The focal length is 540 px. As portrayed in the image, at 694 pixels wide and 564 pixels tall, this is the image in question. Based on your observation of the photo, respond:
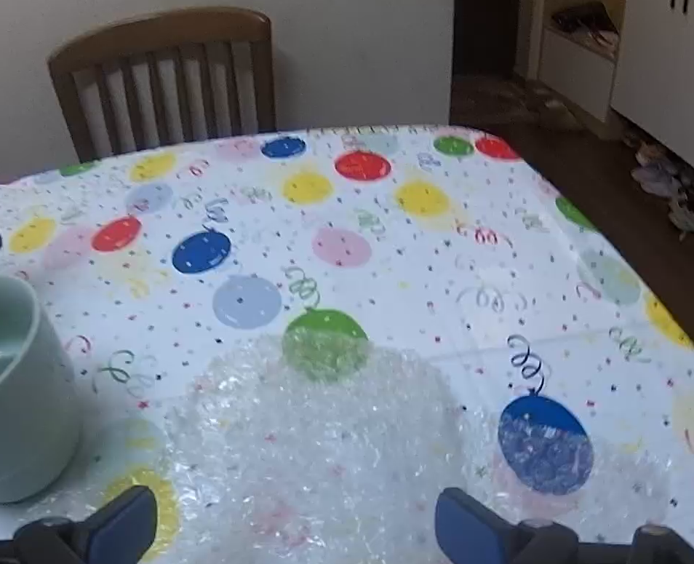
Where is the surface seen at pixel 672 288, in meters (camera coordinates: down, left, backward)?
(-0.018, -1.040, -1.510)

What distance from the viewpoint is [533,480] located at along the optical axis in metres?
0.213

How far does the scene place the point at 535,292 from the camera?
12.22 inches

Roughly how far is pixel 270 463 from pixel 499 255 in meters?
0.199

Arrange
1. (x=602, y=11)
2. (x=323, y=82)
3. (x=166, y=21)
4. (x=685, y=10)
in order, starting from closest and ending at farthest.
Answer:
(x=166, y=21), (x=323, y=82), (x=685, y=10), (x=602, y=11)

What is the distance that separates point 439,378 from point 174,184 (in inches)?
10.64

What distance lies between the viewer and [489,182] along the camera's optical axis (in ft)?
1.356

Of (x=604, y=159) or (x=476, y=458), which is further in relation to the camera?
(x=604, y=159)

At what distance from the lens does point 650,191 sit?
6.455ft

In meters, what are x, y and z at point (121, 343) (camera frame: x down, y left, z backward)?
(0.031, 0.124, -0.279)

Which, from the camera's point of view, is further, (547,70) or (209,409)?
(547,70)

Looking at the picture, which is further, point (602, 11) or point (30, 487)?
point (602, 11)

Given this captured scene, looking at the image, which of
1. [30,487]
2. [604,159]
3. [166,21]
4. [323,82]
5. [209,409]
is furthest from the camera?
[604,159]

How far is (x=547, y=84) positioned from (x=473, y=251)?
281.6cm

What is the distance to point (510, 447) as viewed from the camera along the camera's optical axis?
227 mm

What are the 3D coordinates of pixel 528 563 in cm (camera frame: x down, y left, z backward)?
(4.3, -3.0, -7.4)

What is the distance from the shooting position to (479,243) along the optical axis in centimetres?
34.8

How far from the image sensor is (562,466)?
0.716 feet

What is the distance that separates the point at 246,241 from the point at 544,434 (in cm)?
21.9

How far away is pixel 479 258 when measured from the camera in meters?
0.335

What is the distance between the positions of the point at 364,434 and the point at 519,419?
2.91 inches

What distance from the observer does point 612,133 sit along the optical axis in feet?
7.670

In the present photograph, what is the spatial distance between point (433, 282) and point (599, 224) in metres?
1.700
